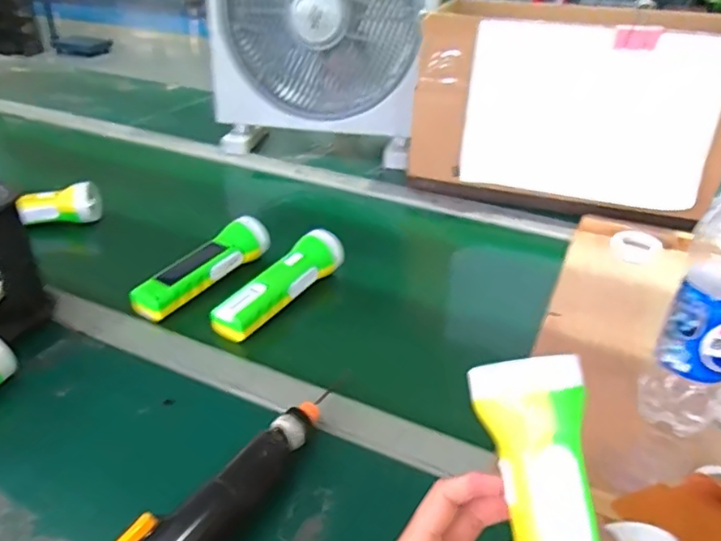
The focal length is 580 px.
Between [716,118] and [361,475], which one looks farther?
[716,118]

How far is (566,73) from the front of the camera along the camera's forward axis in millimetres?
750

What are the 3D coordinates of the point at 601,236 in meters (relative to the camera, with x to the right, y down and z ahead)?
(0.321, -0.045, 0.778)

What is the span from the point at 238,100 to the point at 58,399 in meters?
0.68

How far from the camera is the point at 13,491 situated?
43.9 cm

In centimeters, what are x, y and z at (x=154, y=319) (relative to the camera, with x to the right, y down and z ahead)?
(-22.0, 5.2, 62.5)

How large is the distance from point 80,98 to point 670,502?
133.7cm

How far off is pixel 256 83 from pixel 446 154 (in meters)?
0.39

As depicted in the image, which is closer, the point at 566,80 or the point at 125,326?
the point at 125,326

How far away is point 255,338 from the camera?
621 mm

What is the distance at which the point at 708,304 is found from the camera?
42.4 centimetres

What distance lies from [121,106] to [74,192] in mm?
606

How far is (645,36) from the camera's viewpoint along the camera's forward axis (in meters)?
0.70

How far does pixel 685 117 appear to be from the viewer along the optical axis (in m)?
0.73

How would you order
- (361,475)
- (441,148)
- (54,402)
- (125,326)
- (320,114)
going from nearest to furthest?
(361,475) < (54,402) < (125,326) < (441,148) < (320,114)

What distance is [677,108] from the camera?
72.7 cm

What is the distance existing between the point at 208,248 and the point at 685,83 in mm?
613

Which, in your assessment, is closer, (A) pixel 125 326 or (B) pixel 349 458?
(B) pixel 349 458

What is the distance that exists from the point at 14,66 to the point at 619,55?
1.68m

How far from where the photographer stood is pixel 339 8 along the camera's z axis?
2.969 feet

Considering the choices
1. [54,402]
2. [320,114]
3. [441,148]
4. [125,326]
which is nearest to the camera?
[54,402]

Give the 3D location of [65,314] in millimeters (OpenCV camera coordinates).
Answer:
(-319, 48, 631)

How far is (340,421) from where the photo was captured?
1.665ft
